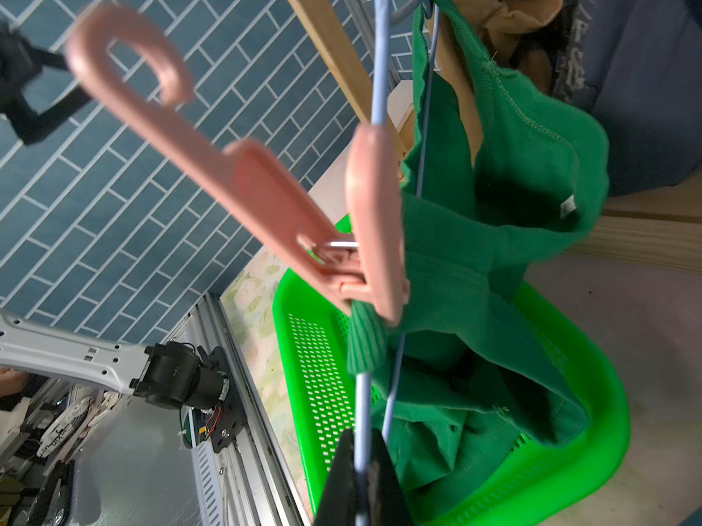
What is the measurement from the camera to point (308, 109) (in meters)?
0.754

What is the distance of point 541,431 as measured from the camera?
0.206 metres

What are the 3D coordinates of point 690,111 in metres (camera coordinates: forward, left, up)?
(0.217, -0.248, 0.104)

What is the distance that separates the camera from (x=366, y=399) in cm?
8.1

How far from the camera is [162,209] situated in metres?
0.668

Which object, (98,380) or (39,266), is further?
(39,266)

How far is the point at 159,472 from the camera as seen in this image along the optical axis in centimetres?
54.1

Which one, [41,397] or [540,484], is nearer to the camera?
[540,484]

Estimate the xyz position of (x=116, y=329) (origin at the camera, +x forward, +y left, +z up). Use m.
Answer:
(0.712, 0.564, -0.151)

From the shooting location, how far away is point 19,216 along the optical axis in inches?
21.61

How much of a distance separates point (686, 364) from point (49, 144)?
0.912 m

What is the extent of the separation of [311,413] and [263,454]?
0.609 ft

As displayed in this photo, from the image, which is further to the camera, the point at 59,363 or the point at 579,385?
the point at 59,363

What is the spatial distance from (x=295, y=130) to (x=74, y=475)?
0.937m

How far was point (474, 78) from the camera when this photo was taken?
0.182 meters

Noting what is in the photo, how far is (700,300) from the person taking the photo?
0.266 metres

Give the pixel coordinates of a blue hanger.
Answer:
(378, 68)

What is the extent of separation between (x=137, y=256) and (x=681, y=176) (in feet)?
2.894
